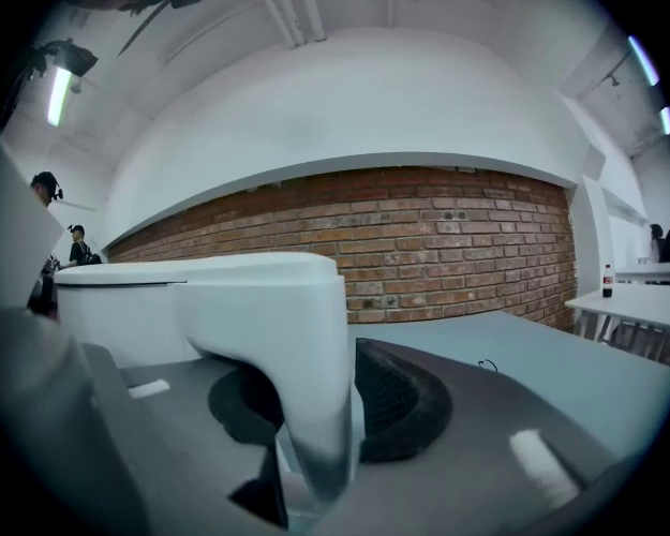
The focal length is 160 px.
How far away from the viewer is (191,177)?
2.187ft

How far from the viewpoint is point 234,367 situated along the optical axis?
60mm

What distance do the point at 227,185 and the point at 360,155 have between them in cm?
63.1

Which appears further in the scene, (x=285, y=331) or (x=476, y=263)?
(x=476, y=263)

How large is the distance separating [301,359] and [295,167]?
70.8 centimetres

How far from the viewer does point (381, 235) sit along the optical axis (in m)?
0.647

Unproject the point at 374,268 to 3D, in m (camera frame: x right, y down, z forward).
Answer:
(0.162, 0.003, 0.650)

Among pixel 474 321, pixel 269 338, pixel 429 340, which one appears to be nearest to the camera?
pixel 269 338

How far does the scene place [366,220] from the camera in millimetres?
657

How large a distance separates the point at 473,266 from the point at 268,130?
112.3 centimetres

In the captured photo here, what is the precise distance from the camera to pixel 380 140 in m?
0.515

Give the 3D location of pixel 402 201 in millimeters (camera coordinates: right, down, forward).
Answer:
(290, -284, 631)

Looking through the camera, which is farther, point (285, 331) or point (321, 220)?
point (321, 220)

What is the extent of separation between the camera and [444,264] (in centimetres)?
60.2

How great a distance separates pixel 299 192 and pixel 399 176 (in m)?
0.462

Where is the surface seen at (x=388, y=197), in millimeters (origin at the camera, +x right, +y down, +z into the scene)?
(231, -300, 641)

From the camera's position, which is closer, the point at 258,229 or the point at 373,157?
the point at 373,157

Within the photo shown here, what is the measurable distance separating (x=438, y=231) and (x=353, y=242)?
37.0 centimetres

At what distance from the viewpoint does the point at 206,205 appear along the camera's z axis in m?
0.802

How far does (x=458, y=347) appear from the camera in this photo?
14.49 inches

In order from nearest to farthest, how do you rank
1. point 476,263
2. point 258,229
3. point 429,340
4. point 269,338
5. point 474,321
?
point 269,338 → point 429,340 → point 474,321 → point 476,263 → point 258,229

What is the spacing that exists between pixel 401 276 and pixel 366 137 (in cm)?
57.4

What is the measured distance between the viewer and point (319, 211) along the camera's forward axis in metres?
0.690
